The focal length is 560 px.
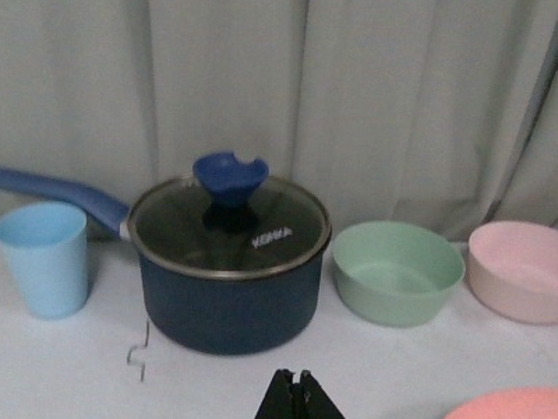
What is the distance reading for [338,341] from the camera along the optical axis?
0.48 meters

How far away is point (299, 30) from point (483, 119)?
197 mm

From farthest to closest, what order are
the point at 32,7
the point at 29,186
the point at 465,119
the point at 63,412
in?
the point at 465,119
the point at 29,186
the point at 32,7
the point at 63,412

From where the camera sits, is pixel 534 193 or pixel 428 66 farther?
pixel 534 193

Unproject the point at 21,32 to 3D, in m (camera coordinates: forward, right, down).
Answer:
(0.441, -0.206, -0.142)

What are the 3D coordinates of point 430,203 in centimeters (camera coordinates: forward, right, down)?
(59.4, 15.5, -0.5)

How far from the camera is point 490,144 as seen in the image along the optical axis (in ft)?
1.80

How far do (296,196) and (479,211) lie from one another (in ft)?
0.70

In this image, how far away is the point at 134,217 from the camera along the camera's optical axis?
0.46 meters

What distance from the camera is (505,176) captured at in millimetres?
577

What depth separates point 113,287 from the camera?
527 mm

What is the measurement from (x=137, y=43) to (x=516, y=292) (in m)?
0.39

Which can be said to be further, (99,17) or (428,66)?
(428,66)

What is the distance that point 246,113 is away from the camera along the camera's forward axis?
0.50m

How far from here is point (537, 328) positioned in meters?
0.52

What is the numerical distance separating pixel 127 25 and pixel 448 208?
1.199ft

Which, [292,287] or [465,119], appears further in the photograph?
[465,119]

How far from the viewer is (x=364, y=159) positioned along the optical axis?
0.54 m

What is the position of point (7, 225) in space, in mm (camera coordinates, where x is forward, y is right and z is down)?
(461, -234, 13)

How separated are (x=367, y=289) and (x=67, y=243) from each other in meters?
0.26

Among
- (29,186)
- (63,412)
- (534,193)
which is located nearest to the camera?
(63,412)

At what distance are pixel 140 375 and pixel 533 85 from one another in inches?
16.40

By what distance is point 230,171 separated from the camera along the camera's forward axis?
449 mm
